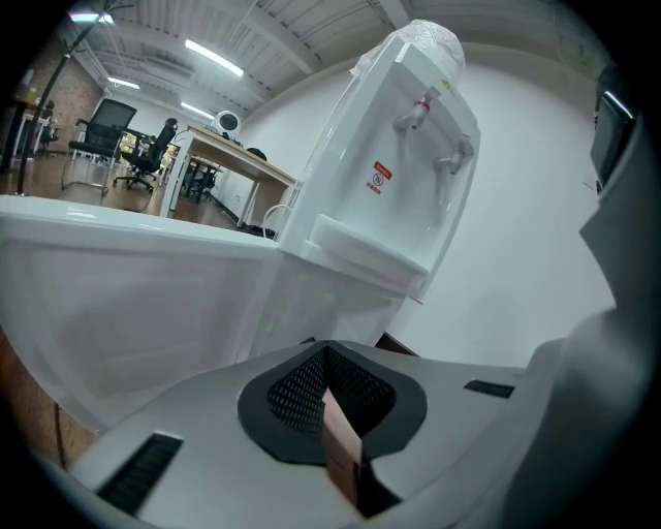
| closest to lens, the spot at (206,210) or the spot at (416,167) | the spot at (416,167) |
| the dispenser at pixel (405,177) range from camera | 22 cm |
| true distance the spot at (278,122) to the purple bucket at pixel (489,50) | no purple bucket visible |
